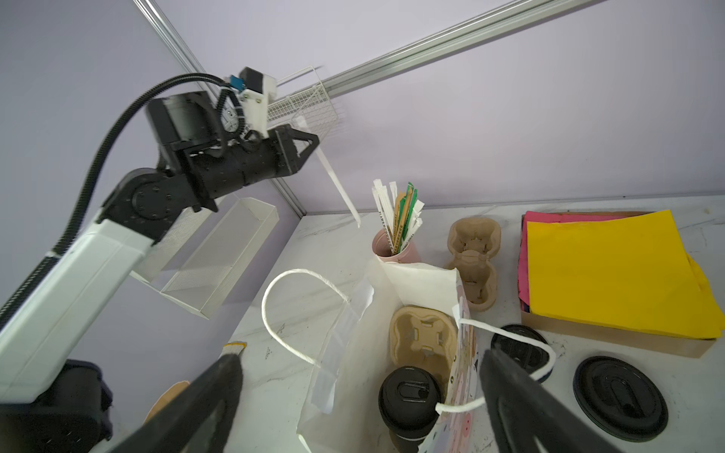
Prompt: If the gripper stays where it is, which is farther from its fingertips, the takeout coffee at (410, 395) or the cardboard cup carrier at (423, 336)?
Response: The cardboard cup carrier.

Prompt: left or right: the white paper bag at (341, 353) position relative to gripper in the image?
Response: Left.

